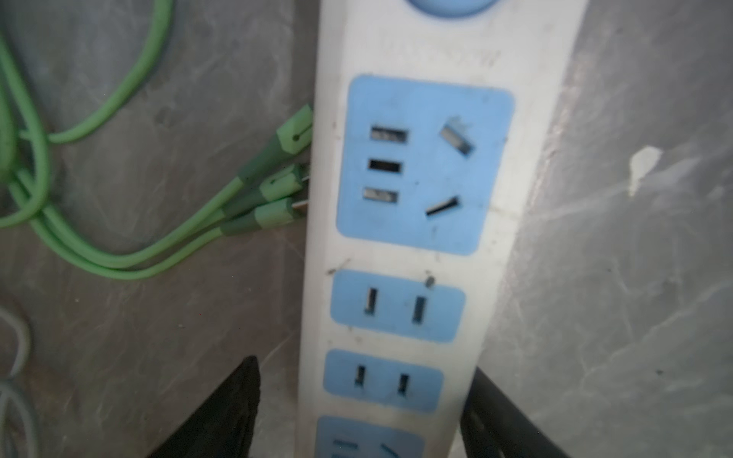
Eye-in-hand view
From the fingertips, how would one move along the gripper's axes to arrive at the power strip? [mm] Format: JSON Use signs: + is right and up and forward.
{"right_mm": 17, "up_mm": 87, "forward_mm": -2}

